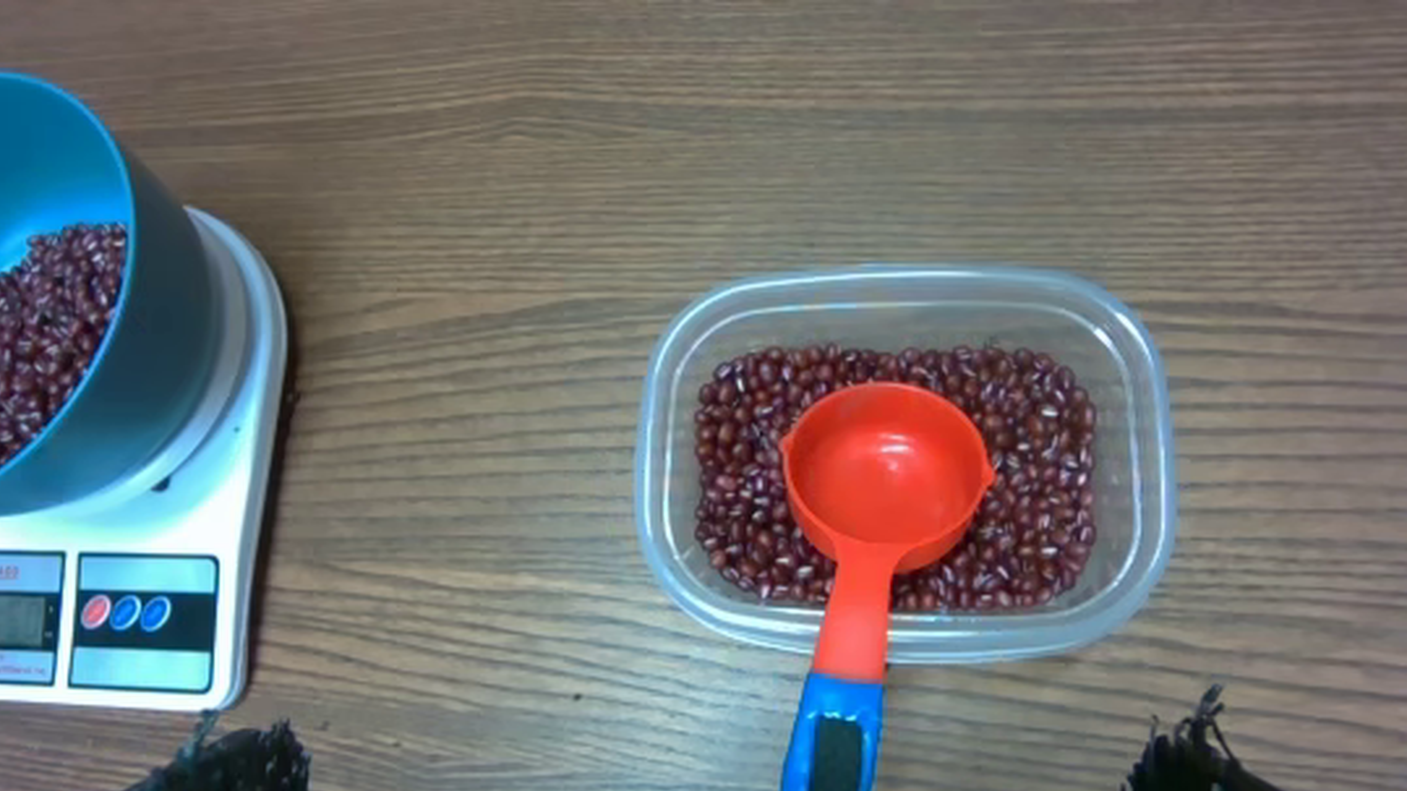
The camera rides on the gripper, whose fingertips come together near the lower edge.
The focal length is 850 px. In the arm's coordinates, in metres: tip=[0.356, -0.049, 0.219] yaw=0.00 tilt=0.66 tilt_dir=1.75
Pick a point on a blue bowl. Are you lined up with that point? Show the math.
Blue bowl: pixel (14, 168)
Spot straight below the gripper: (797, 707)
Gap right in the picture: about -0.320 m
Gap up in the picture: about 0.209 m
Picture right, in the arm's axes = (cos(yaw), sin(yaw)) = (cos(0.00), sin(0.00)) = (1.000, 0.000)
Picture up, in the arm's axes = (-sin(yaw), cos(yaw)) = (0.000, 1.000)
Move = gap right * picture right + gap up * picture up = -0.320 * (1.000, 0.000) + 0.209 * (0.000, 1.000) = (-0.320, 0.209) m
Goal = tip + move = (0.356, -0.049) + (-0.320, 0.209) = (0.036, 0.160) m
Distance to move = sqrt((-0.320)^2 + 0.209^2) = 0.382 m
Lined up (within 0.02 m)? 0.382 >= 0.02, so no
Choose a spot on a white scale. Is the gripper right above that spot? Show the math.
White scale: pixel (84, 596)
Spot straight below the gripper: (797, 707)
Gap right in the picture: about -0.303 m
Gap up in the picture: about 0.037 m
Picture right, in the arm's axes = (cos(yaw), sin(yaw)) = (cos(0.00), sin(0.00)) = (1.000, 0.000)
Picture up, in the arm's axes = (-sin(yaw), cos(yaw)) = (0.000, 1.000)
Move = gap right * picture right + gap up * picture up = -0.303 * (1.000, 0.000) + 0.037 * (0.000, 1.000) = (-0.303, 0.037) m
Goal = tip + move = (0.356, -0.049) + (-0.303, 0.037) = (0.053, -0.012) m
Distance to move = sqrt((-0.303)^2 + 0.037^2) = 0.305 m
Lined up (within 0.02 m)? 0.305 >= 0.02, so no
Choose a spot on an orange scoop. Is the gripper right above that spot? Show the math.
Orange scoop: pixel (883, 447)
Spot straight below the gripper: (797, 707)
Gap right in the picture: about 0.029 m
Gap up in the picture: about 0.085 m
Picture right, in the arm's axes = (cos(yaw), sin(yaw)) = (cos(0.00), sin(0.00)) = (1.000, 0.000)
Picture up, in the arm's axes = (-sin(yaw), cos(yaw)) = (0.000, 1.000)
Move = gap right * picture right + gap up * picture up = 0.029 * (1.000, 0.000) + 0.085 * (0.000, 1.000) = (0.029, 0.085) m
Goal = tip + move = (0.356, -0.049) + (0.029, 0.085) = (0.385, 0.036) m
Distance to move = sqrt(0.029^2 + 0.085^2) = 0.090 m
Lined up (within 0.02 m)? 0.090 >= 0.02, so no
